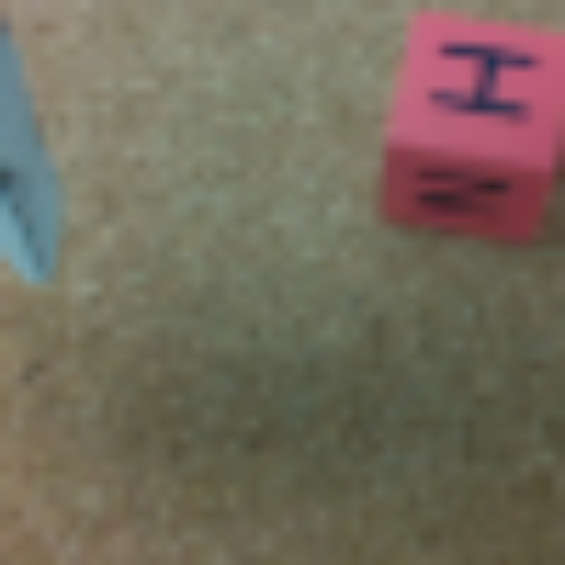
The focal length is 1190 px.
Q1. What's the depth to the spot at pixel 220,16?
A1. I'd estimate 30.0 cm.

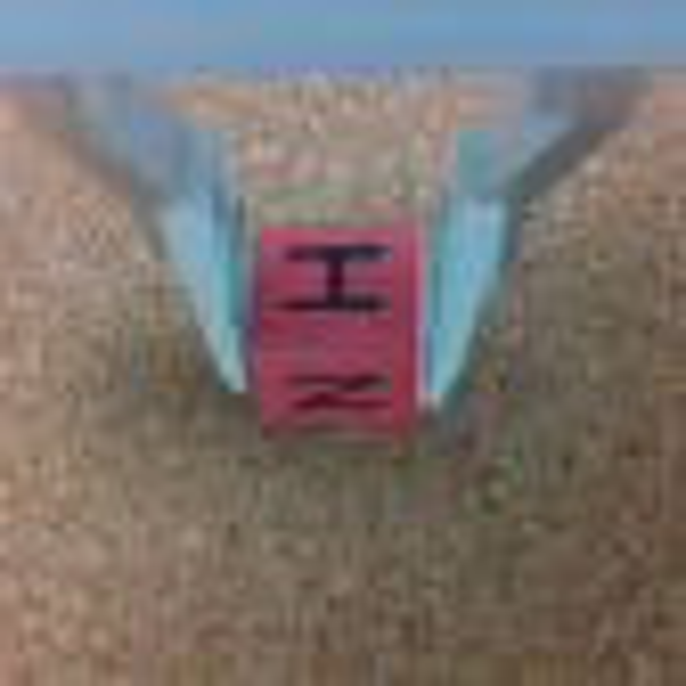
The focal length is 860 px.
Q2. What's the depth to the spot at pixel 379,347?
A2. I'd estimate 17.8 cm.

